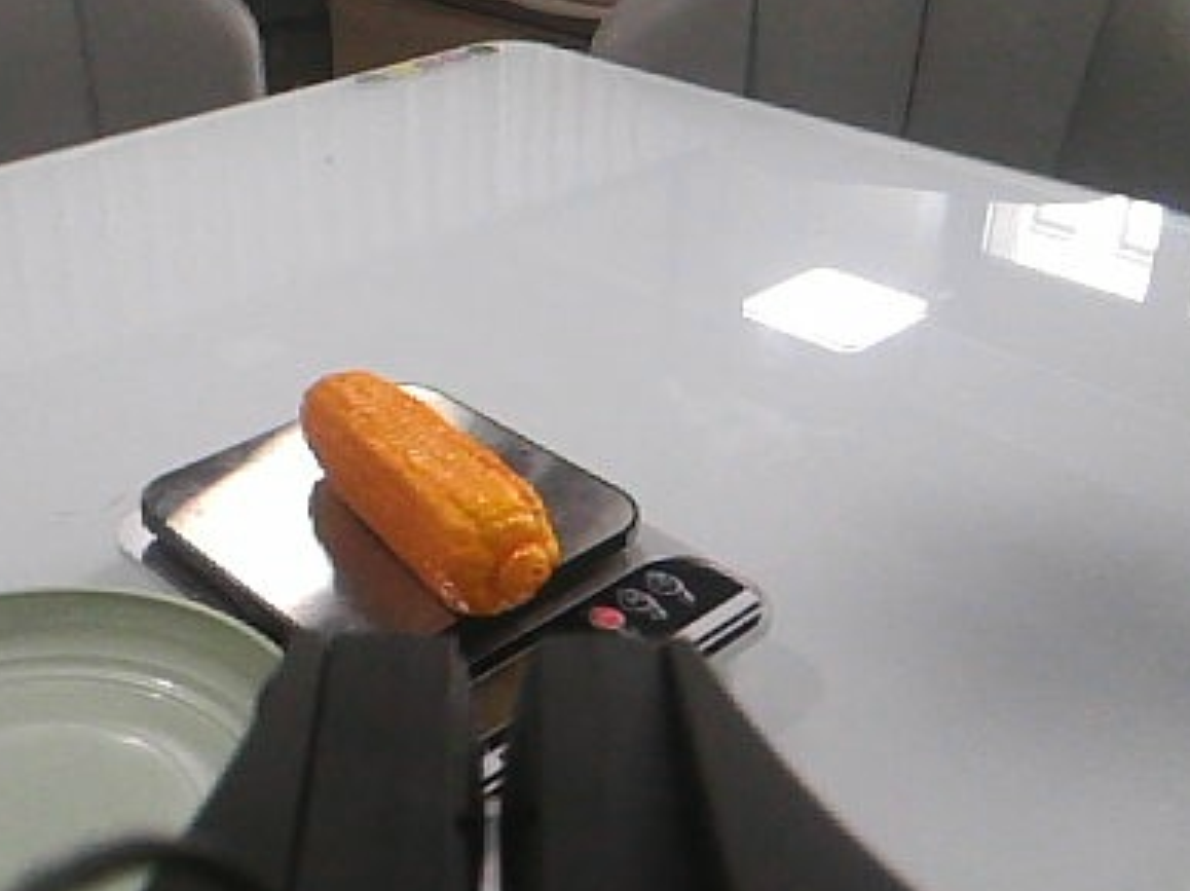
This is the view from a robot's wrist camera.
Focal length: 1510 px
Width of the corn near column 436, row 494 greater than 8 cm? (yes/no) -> No.
